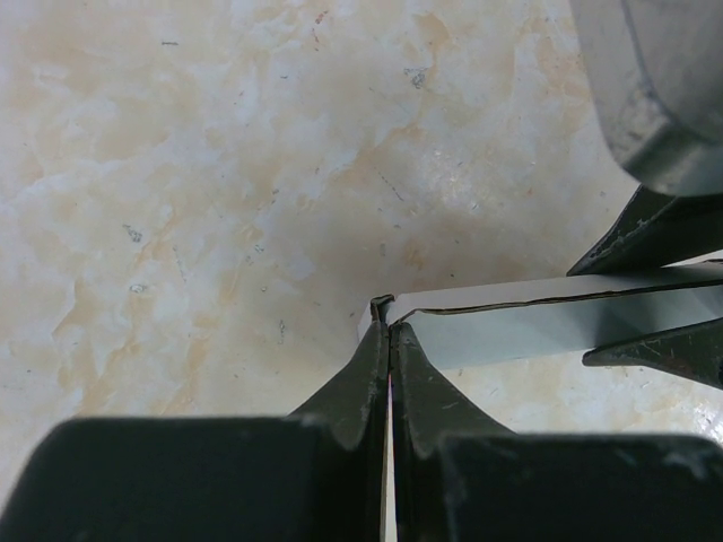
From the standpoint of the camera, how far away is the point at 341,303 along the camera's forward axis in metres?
0.24

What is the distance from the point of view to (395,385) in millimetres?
97

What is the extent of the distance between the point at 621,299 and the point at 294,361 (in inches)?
5.75

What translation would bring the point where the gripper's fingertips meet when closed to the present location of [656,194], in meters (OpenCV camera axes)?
(0.066, -0.039, -0.031)

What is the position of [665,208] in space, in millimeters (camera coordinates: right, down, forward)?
(76, -16, 116)

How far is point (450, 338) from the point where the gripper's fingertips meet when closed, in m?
0.02

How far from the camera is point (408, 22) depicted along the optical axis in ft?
0.79

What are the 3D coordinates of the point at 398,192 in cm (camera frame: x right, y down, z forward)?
(1.8, -3.8, 23.8)

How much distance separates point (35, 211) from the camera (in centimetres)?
22.8

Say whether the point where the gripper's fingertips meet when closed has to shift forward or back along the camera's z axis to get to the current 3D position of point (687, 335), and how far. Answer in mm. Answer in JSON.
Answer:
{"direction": "back", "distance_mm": 37}

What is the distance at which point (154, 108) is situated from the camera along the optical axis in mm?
232

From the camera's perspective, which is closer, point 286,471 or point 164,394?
point 286,471

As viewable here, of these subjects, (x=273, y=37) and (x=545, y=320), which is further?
(x=273, y=37)

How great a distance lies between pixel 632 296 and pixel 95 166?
0.754 feet

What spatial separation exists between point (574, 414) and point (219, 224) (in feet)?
0.65

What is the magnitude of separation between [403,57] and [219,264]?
0.443 ft

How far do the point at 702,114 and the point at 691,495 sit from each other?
26mm

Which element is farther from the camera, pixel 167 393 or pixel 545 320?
pixel 167 393

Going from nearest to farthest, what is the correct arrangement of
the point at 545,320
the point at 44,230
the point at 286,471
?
the point at 286,471 → the point at 545,320 → the point at 44,230

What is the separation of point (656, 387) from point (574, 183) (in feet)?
0.38

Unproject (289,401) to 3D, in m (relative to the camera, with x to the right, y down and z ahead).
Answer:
(-0.034, 0.062, 0.234)

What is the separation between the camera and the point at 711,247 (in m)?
0.14

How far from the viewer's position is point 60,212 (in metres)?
0.23

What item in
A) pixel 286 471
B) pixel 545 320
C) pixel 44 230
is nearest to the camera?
pixel 286 471

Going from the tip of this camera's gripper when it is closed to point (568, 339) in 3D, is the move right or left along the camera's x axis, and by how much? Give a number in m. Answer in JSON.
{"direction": "right", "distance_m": 0.059}

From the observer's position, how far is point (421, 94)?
9.44 inches

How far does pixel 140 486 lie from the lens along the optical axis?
0.03 m
